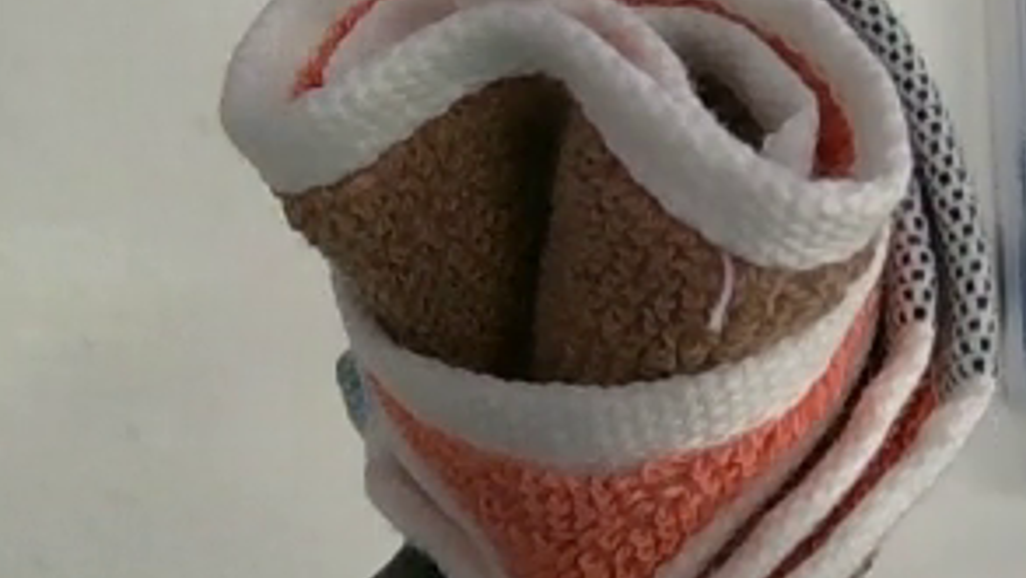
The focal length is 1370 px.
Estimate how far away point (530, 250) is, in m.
0.090
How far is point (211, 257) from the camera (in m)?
0.392
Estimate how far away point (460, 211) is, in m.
0.088
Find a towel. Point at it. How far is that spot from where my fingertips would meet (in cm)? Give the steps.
Where the fingertips would meet: pixel (633, 461), depth ≈ 14.8 cm
Towel: pixel (604, 138), depth ≈ 8.4 cm
Forward = object depth - fingertip depth = 8.4 - 14.8 = -6.4 cm
Right of the fingertips ≈ 0.2 cm
Down from the fingertips ≈ -3.0 cm
Distance = sqrt(forward^2 + right^2 + down^2) = sqrt((-6.4)^2 + 0.2^2 + (-3.0)^2) = 7.1 cm
